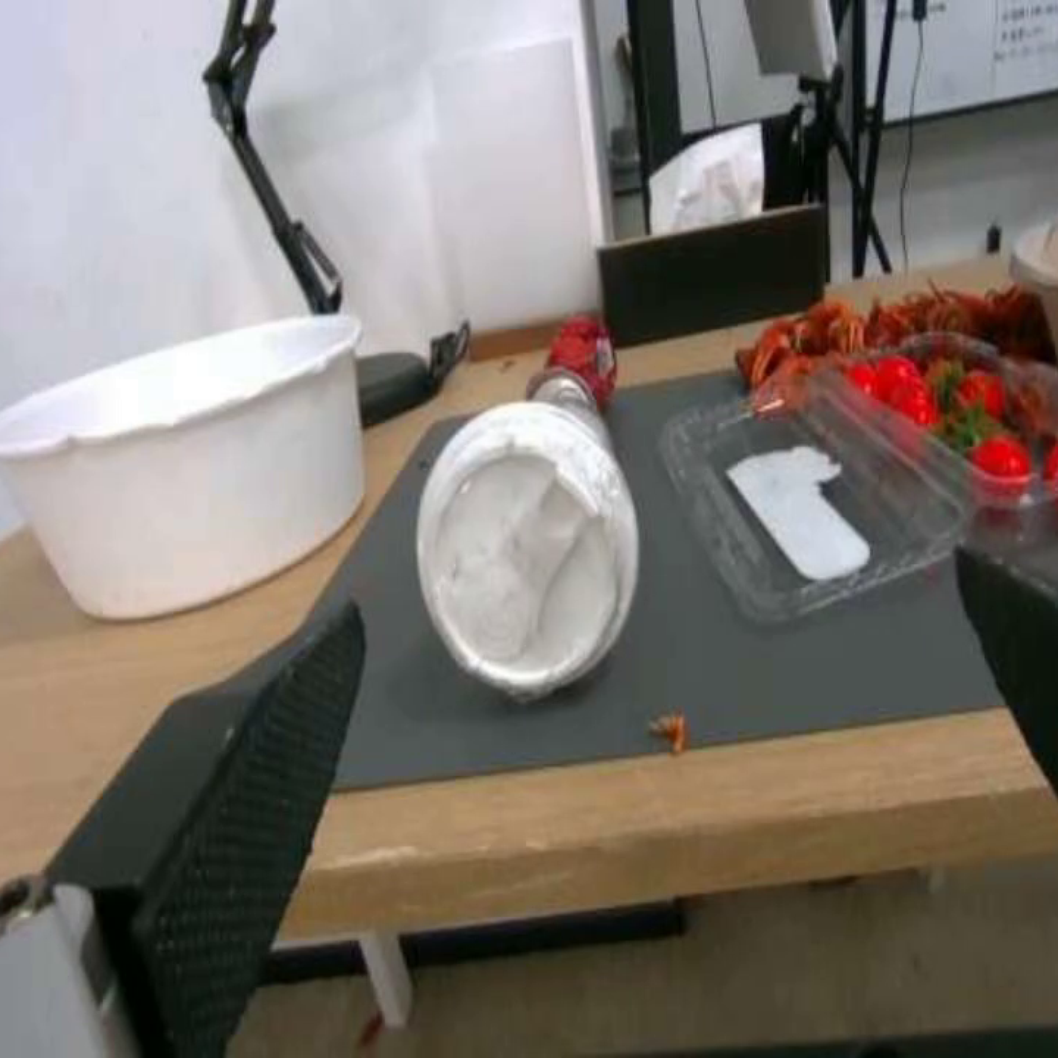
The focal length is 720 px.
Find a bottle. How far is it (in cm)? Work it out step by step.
Position in the image: (528, 547)
Opposite edges: (417, 569), (637, 532)
Span in the image = sqrt((637 - 417)^2 + (569 - 532)^2) = 223 px
Real span ≈ 8.7 cm
Distance from the camera = focal length * real span / span in the image = 720 * 8.7 / 223 = 28.1 cm
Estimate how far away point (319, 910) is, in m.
0.26
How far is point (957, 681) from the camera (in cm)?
27.4
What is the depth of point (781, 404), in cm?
48.1
